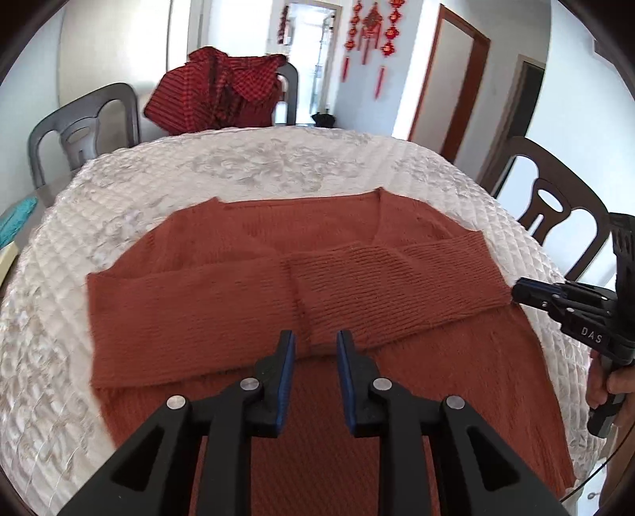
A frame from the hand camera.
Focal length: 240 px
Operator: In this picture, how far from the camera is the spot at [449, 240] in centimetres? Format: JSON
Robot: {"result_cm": 23.0}
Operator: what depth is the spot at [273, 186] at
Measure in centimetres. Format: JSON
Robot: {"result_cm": 27.4}
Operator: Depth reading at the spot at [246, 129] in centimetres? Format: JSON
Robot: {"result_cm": 43.7}
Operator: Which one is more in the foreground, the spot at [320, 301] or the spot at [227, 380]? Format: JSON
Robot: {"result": "spot at [227, 380]"}
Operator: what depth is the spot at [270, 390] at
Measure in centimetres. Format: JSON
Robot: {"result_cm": 7.6}
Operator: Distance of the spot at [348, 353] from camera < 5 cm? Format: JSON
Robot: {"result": false}
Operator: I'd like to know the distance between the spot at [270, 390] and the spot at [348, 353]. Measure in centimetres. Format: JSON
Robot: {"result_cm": 3.7}
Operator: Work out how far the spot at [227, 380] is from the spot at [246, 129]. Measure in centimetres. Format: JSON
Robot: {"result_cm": 49.1}
